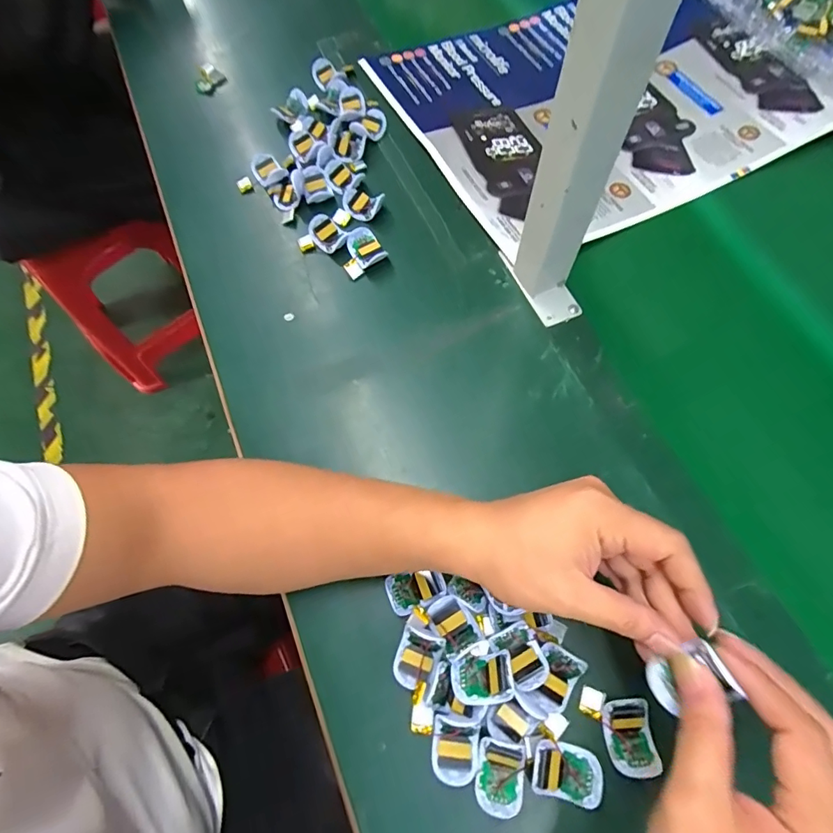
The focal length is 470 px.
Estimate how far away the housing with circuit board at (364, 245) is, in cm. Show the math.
Endpoints: (351, 230), (375, 264)
Physical size ~ 4.1 cm
Size in pixels = sqrt((375 - 351)**2 + (264 - 230)**2) = 42 px
Depth = focal length * physical size / size in pixels = 470 * 4.1 / 42 = 45.9 cm
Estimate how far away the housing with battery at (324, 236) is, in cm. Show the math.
Endpoints: (311, 219), (340, 248)
Physical size ~ 4.2 cm
Size in pixels = sqrt((340 - 311)**2 + (248 - 219)**2) = 41 px
Depth = focal length * physical size / size in pixels = 470 * 4.2 / 41 = 48.1 cm
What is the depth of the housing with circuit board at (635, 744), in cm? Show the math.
Endpoints: (620, 699), (640, 779)
Physical size ~ 5.4 cm
Size in pixels = sqrt((640 - 620)**2 + (779 - 699)**2) = 82 px
Depth = focal length * physical size / size in pixels = 470 * 5.4 / 82 = 31.0 cm
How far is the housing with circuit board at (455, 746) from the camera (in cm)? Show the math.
Endpoints: (456, 722), (452, 787)
Physical size ~ 4.3 cm
Size in pixels = sqrt((456 - 452)**2 + (787 - 722)**2) = 65 px
Depth = focal length * physical size / size in pixels = 470 * 4.3 / 65 = 31.1 cm
